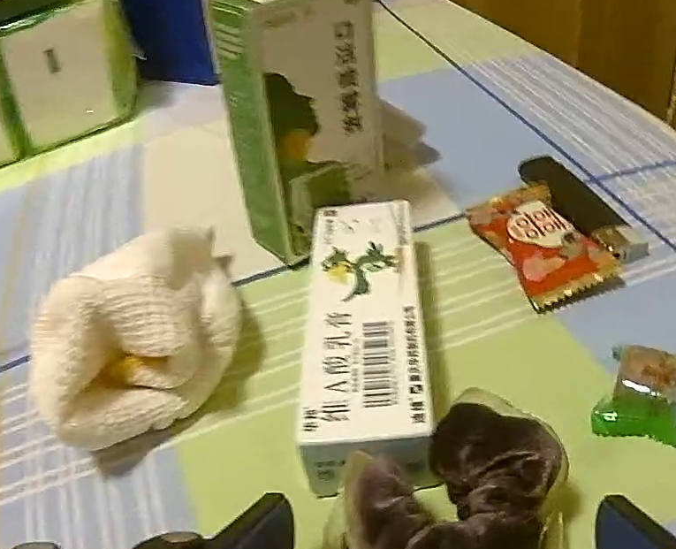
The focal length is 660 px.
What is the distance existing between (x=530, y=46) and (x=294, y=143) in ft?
0.991

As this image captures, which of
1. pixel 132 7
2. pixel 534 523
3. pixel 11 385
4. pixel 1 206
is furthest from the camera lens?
pixel 132 7

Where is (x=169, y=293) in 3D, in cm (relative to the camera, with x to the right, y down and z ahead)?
(-5.6, 0.6, 21.5)

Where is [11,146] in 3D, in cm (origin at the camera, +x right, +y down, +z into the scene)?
(-23.4, -9.4, 42.4)

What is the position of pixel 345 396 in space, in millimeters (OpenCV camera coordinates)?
(2, 35, 191)

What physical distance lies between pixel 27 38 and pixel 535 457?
0.403 m

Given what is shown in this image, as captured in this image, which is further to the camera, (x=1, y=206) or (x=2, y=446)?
(x=1, y=206)

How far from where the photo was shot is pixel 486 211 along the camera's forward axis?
0.290 metres

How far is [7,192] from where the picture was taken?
39.6cm

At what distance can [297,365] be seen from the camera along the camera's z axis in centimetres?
24.2

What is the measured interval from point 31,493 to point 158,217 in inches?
6.60

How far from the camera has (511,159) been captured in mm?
341

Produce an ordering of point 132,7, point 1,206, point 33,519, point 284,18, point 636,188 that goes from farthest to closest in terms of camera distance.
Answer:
1. point 132,7
2. point 1,206
3. point 636,188
4. point 284,18
5. point 33,519

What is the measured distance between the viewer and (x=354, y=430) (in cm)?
18.1

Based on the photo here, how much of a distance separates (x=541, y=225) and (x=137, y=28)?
371mm

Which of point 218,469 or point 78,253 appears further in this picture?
point 78,253

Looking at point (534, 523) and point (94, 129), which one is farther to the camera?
point (94, 129)

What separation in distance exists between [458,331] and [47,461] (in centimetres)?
16.2

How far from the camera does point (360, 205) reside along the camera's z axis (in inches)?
10.93

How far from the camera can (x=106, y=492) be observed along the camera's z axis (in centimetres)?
20.6

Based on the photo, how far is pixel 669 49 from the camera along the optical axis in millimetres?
876

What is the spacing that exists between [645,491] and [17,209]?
37.0cm

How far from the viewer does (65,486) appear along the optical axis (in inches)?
8.29
